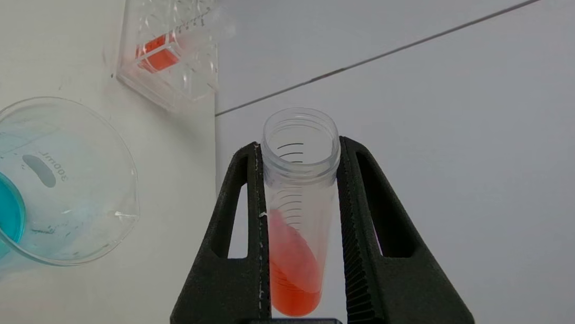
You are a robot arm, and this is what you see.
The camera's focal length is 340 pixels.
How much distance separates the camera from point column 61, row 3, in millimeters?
The camera is 296 mm from point column 61, row 3.
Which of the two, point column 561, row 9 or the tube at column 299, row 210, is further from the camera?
That would be point column 561, row 9.
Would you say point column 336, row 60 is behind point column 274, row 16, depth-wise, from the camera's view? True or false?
False
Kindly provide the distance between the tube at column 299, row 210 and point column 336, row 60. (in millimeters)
Around 360 mm, point to point.
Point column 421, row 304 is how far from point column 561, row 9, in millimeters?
roughly 414 mm
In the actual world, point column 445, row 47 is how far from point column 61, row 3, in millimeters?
My estimate is 391 mm.
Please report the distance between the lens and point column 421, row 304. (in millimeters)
Maybe 71 mm.
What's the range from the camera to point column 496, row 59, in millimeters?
Around 366 mm.
